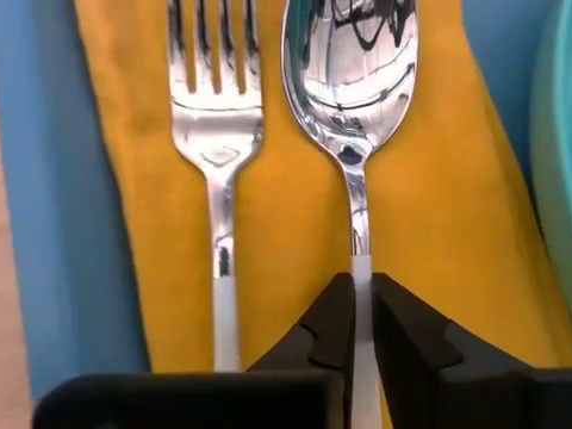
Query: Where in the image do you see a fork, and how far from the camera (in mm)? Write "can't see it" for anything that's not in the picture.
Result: column 213, row 109, 111 millimeters
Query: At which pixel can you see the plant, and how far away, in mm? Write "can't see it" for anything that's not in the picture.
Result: can't see it
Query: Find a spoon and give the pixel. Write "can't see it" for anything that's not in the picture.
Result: column 348, row 60
